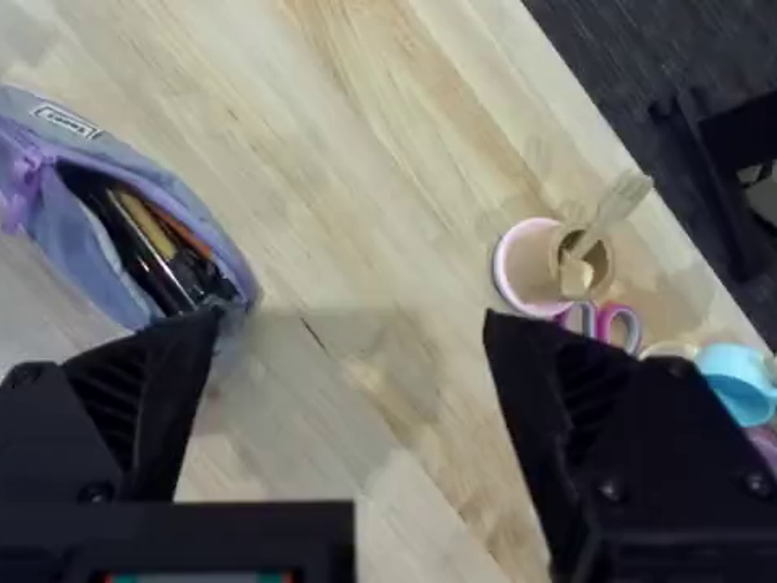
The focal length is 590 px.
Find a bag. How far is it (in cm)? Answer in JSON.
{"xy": [123, 229], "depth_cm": 39.5}
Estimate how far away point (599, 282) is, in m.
0.428
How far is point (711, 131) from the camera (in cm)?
143.7
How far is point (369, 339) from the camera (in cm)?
46.0
